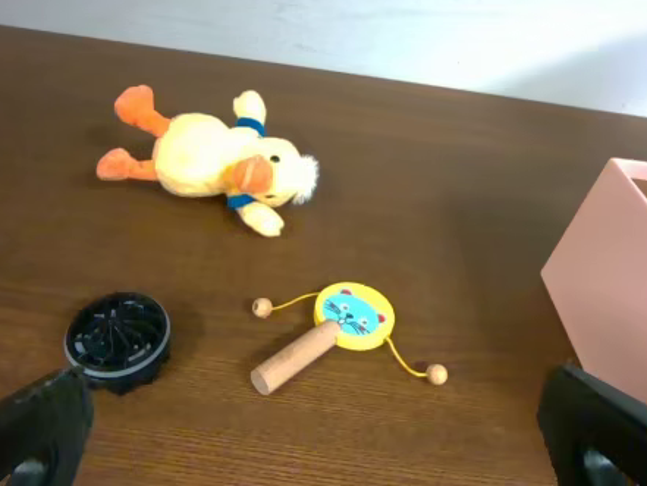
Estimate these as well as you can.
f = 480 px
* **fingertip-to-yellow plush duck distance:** 264 mm.
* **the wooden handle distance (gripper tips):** 161 mm.
